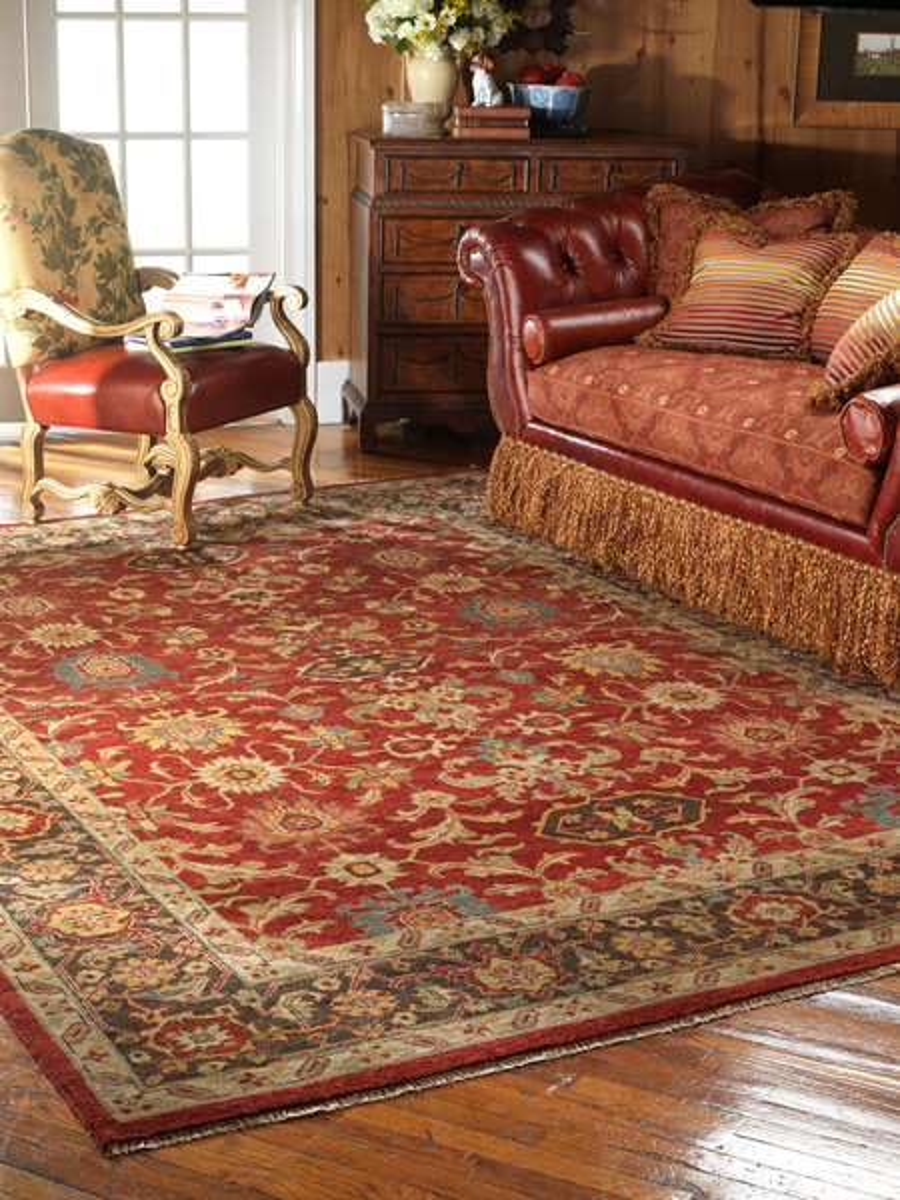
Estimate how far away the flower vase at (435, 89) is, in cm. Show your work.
Opposite edges: (444, 53), (444, 125)
Real size ~ 26.8 cm
Size in the image = 125 - 53 = 72 px
Focal length ~ 1590 px
Depth = focal length * real size / size in the image = 1590 * 26.8 / 72 = 591.8 cm
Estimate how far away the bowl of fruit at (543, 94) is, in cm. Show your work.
Opposite edges: (508, 90), (588, 91)
Real size ~ 29.6 cm
Size in the image = sqrt((588 - 508)**2 + (91 - 90)**2) = 80 px
Depth = focal length * real size / size in the image = 1590 * 29.6 / 80 = 588.3 cm
